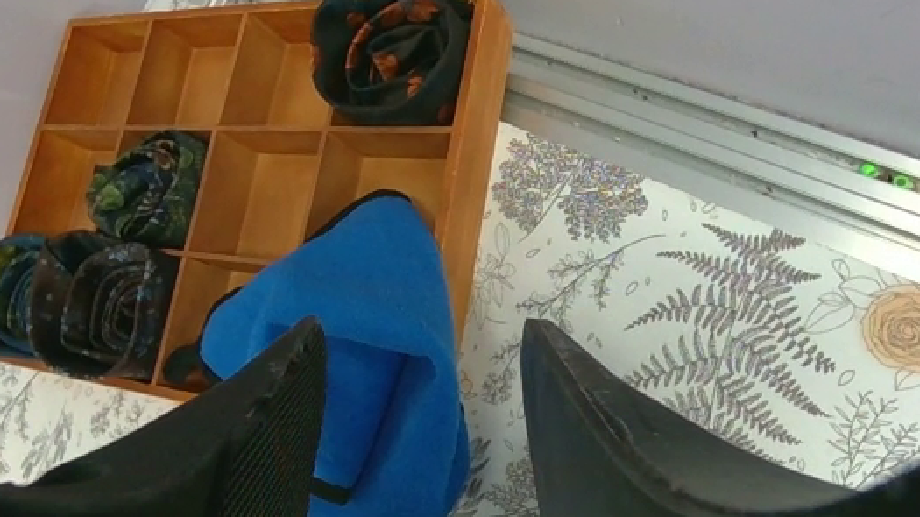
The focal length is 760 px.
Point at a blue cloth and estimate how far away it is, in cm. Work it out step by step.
Pixel: (358, 279)
Endpoints: (290, 255), (450, 508)
Size in the image = √((450 - 290)² + (508 - 255)²) = 299 px
Actual size ≈ 14.1 cm
Depth = focal length × actual size / size in the image = 760 × 14.1 / 299 = 35.8 cm
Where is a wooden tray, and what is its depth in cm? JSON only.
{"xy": [197, 70], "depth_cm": 56.7}
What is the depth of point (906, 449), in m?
0.338
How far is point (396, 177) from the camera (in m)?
0.477
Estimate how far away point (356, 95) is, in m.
0.437
